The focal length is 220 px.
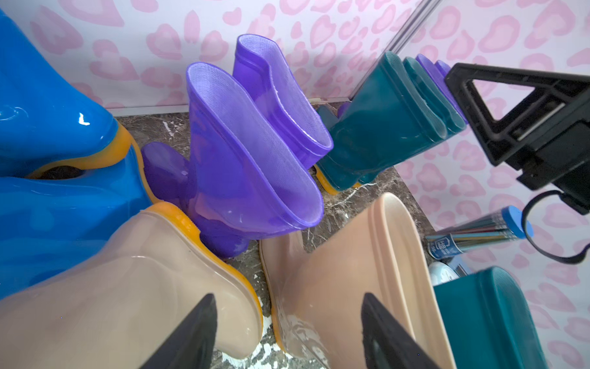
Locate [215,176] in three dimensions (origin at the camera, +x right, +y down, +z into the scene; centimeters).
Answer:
(-8.0, -0.8, 21.9)

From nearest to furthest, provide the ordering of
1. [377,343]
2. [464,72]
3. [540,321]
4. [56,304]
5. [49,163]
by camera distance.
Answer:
[377,343] < [56,304] < [464,72] < [49,163] < [540,321]

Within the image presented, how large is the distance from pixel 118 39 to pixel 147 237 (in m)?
0.33

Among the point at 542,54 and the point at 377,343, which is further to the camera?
the point at 542,54

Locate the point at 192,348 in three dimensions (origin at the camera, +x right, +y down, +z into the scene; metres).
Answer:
(-0.034, 0.050, 0.071)

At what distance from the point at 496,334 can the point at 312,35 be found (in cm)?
58.5

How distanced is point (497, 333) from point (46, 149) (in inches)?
20.03

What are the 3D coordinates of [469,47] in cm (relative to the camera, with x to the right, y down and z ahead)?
(45.5, -33.4, 57.8)

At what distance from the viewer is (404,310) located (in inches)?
6.75

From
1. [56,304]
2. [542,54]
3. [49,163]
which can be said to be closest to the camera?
[56,304]

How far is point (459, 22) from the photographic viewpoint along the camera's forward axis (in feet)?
1.90

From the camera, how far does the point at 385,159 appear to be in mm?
423

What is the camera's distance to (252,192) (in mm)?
188

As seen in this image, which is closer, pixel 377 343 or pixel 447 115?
pixel 377 343

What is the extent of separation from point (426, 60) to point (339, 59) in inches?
9.80

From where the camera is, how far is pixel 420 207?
0.77 metres

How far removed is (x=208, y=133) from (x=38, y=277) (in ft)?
0.61

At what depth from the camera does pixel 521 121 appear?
16.1cm

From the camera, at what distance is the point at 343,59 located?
65.4 cm

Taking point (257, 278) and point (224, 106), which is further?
point (257, 278)

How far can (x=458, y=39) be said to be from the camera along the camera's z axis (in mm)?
589

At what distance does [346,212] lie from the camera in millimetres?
559

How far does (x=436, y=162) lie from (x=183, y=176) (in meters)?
0.72
